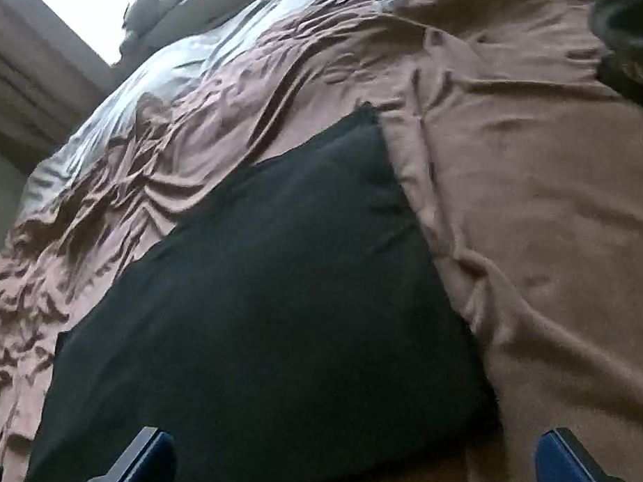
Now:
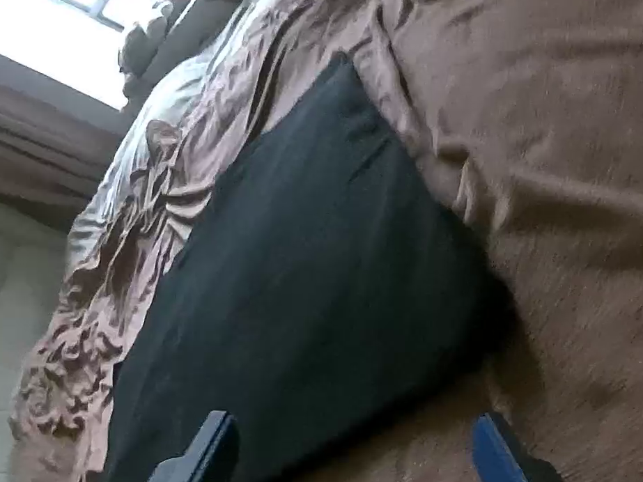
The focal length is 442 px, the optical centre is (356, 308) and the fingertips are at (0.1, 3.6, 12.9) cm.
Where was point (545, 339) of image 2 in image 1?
[518, 442]
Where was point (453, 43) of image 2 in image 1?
[486, 150]
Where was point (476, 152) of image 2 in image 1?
[492, 275]
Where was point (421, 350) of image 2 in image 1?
[419, 427]
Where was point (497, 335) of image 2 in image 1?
[481, 430]
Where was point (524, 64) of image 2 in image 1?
[548, 202]
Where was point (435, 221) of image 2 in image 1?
[450, 319]
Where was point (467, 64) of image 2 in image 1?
[497, 180]
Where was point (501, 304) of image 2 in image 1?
[490, 407]
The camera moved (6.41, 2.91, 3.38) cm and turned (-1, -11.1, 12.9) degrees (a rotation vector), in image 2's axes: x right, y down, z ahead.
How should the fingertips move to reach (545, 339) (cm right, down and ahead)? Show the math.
Same point in image 1: (518, 442)
Lens distortion: too large to triangulate
Depth by eye ≈ 15.7 cm
Right of the camera ≈ 7.2 cm
Down from the camera ≈ 1.2 cm
Offset = (right, down, depth) - fingertips = (7.2, 1.2, 15.7) - (0.1, 3.6, 12.9) = (7.1, -2.4, 2.8) cm
Would closing now pinch that exact spot? no
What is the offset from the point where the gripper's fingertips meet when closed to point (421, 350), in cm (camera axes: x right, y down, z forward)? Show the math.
Same point in image 1: (419, 427)
Lens distortion: small
With the camera's turn undone = (419, 427) rotated by (1, 11.1, -12.9) degrees = (535, 397)
Disparity in x = 535 - 421 = 114 px
Pixels from centre = 535 - 356 = 179 px
Depth = (focal length × move right - pixels from centre × move ahead) / disparity = (442 × 6.41 - 179 × 3.38) / 114 = (2833.22 - 605.02) / 114 = 2228.2 / 114 = 19.5 cm
Right of the camera = (x - centre x) × depth / focal length = (421 - 356) × 19.5 / 442 = 2.9 cm
Down from the camera = (y - centre y) × depth / focal length = (350 - 308) × 19.5 / 442 = 1.9 cm
Offset = (right, down, depth) - fingertips = (2.9, 1.9, 19.5) - (0.1, 3.6, 12.9) = (2.8, -1.7, 6.6) cm
Would closing now pinch that exact spot? no
